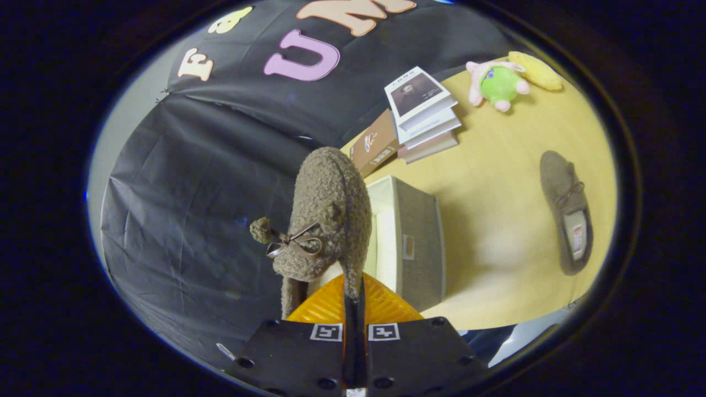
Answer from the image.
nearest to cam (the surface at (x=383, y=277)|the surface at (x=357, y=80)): the surface at (x=383, y=277)
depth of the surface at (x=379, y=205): 45.0 centimetres
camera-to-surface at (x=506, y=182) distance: 26.4 centimetres
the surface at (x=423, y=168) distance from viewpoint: 44.7 centimetres
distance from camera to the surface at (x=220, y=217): 61.2 centimetres
